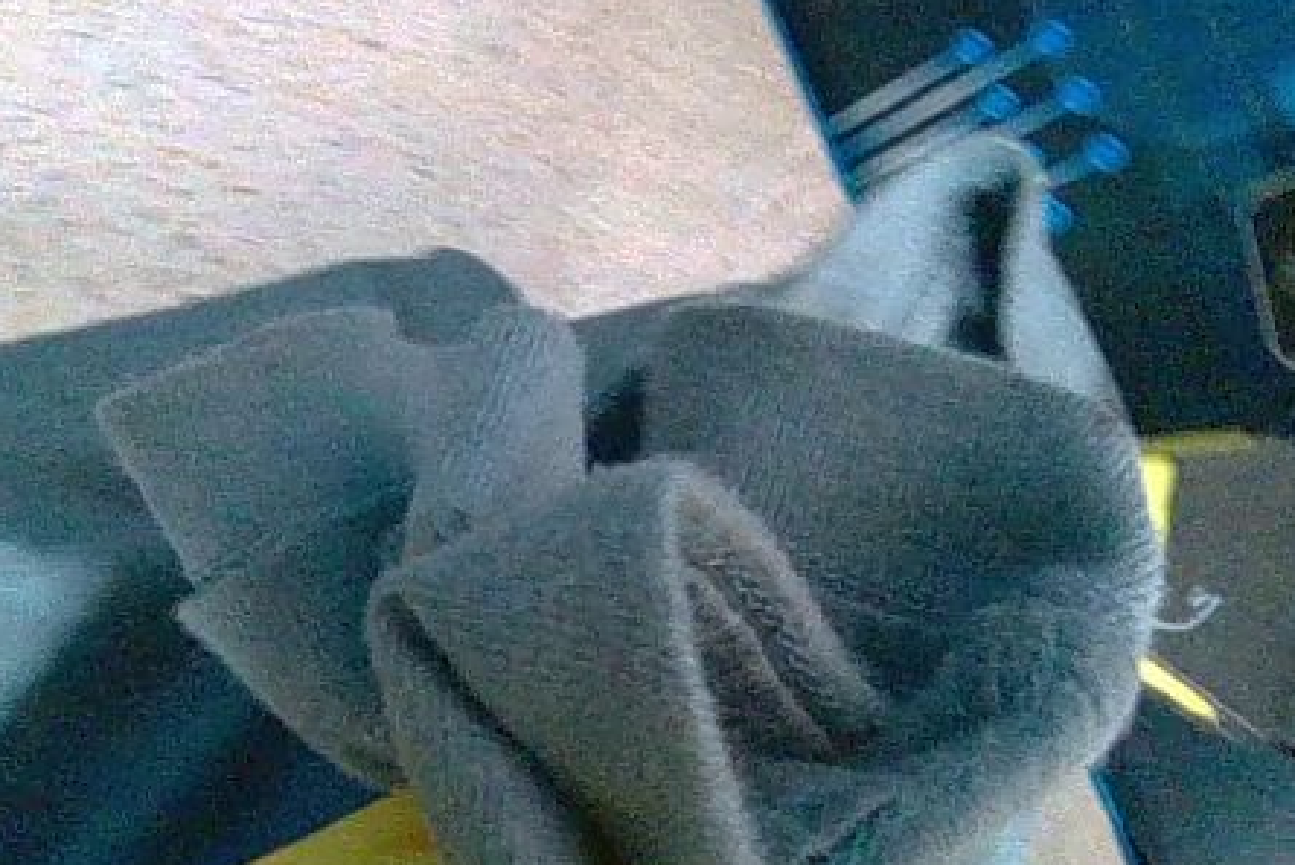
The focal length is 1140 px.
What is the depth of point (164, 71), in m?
0.272
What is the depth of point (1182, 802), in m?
0.615
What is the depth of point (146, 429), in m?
0.087
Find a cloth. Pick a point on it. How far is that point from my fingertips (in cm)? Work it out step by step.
Where the fingertips would meet: pixel (544, 851), depth ≈ 9.3 cm
Cloth: pixel (758, 662), depth ≈ 7.1 cm
Ahead = object depth - fingertip depth = 7.1 - 9.3 = -2.2 cm
Right of the fingertips ≈ 1.3 cm
Down from the fingertips ≈ -2.0 cm
Distance = sqrt(ahead^2 + right^2 + down^2) = sqrt((-2.2)^2 + 1.3^2 + (-2.0)^2) = 3.2 cm
